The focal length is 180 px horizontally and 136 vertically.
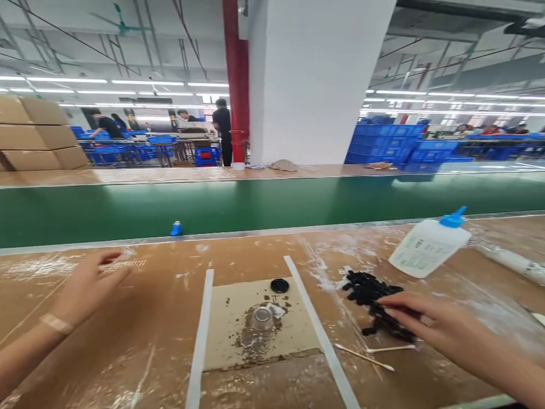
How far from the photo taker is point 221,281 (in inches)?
13.86

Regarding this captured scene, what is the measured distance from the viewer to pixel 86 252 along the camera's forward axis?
1.363 ft

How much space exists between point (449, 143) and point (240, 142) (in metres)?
2.088

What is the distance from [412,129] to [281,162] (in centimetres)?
132.4

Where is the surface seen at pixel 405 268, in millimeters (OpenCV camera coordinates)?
(286, 184, 410)

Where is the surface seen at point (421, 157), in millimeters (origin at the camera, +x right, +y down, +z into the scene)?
(1541, -651, 2030)

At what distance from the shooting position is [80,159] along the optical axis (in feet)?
5.347

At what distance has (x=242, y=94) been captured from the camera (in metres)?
1.678

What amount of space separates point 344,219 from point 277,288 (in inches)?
61.69

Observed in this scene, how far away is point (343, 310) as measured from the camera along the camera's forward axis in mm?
318

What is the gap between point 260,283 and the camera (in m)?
0.350

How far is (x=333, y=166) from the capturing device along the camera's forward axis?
1468 millimetres

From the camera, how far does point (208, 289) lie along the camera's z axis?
334mm

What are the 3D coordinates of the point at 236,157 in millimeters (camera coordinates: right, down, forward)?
(-397, -668, 1959)

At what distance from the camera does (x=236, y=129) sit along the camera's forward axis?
70.90 inches

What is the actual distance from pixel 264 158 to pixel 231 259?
113.6 cm
